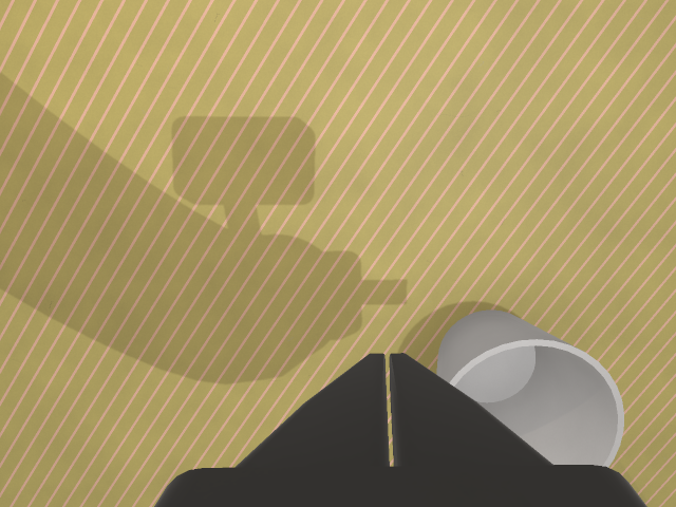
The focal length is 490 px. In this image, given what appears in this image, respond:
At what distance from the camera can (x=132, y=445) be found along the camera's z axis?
0.321 meters

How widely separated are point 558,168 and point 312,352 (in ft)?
0.588

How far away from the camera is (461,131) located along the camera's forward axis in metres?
0.266

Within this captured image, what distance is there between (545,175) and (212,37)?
19.6 cm

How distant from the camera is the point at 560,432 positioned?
252 mm

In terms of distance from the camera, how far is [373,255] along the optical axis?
0.934ft

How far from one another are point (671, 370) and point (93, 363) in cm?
35.5

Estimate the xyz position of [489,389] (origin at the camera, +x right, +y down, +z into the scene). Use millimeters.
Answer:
(93, 83, 294)

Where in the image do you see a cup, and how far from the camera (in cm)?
[536,387], 28.3 cm

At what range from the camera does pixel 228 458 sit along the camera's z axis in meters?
0.320

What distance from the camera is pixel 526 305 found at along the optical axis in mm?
286

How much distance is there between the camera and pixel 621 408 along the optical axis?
0.702ft

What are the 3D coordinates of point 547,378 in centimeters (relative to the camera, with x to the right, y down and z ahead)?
(12.1, 7.2, 27.5)

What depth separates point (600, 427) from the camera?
228 millimetres

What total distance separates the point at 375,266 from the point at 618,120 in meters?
0.158

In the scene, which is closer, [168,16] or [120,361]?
[168,16]

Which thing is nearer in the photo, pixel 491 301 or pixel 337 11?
pixel 337 11
